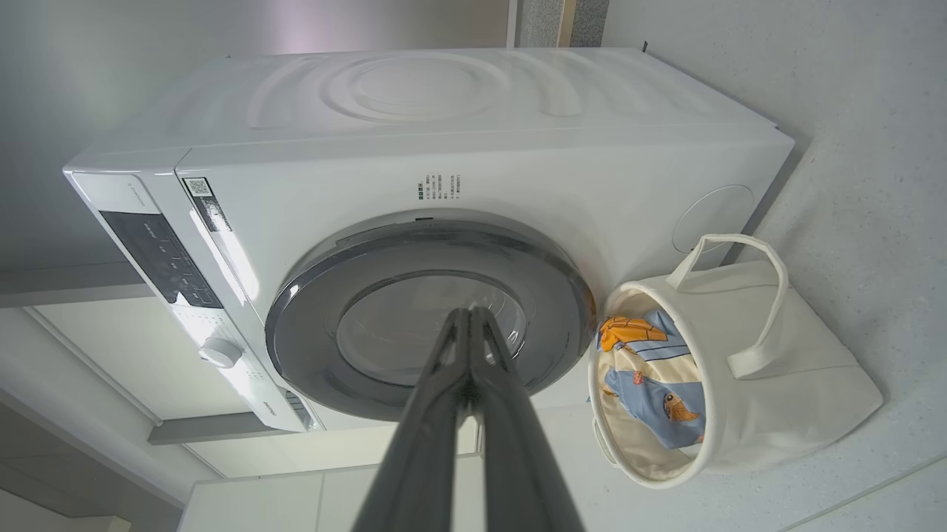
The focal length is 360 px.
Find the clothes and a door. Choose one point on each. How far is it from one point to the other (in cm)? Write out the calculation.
Clothes: pixel (651, 384), depth ≈ 46.3 cm
Door: pixel (311, 310), depth ≈ 47.4 cm
Difference across the image ≈ 45.2 cm
Depth difference = 47.4 - 46.3 = 1.1 cm
Distance = √(difference across the image² + depth difference²) = √(45.2² + 1.1²) = 45.2 cm
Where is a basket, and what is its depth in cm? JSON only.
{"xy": [784, 384], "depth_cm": 36.2}
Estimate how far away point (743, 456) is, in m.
0.378
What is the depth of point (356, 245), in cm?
40.5
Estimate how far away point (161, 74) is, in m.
1.030
